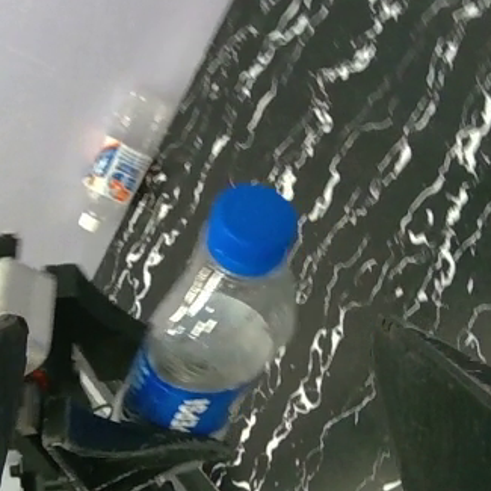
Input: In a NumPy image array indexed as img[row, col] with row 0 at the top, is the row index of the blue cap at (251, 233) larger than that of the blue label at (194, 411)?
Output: no
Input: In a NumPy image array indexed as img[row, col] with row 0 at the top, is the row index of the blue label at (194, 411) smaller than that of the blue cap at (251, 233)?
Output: no
